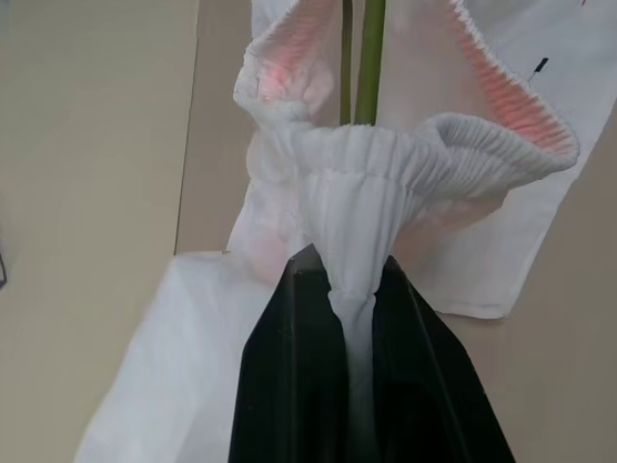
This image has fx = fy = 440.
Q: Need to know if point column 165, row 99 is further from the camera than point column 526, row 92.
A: Yep
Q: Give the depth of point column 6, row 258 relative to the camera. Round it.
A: 16 in
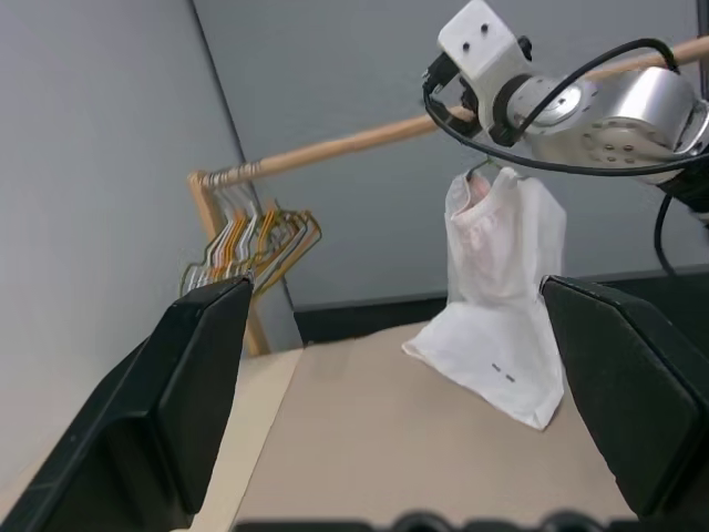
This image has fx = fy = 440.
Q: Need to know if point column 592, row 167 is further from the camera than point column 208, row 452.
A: Yep
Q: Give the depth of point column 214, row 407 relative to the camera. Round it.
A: 3 in
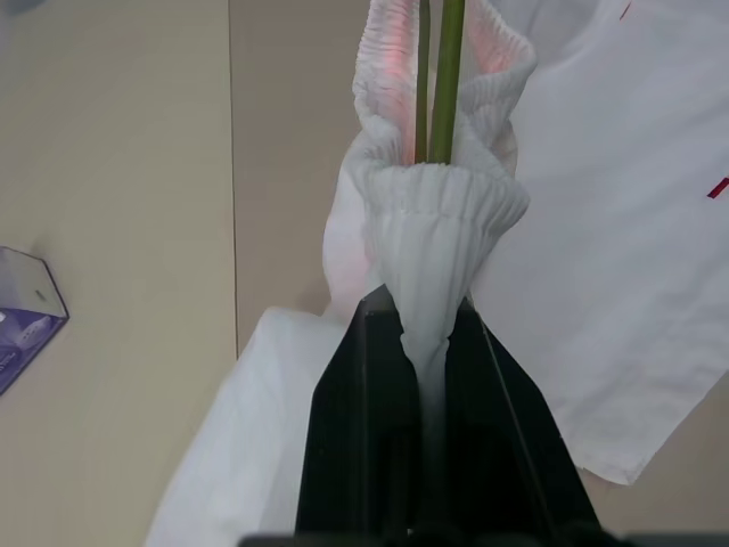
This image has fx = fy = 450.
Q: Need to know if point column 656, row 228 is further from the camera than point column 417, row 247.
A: Yep
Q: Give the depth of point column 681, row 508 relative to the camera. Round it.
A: 7 in
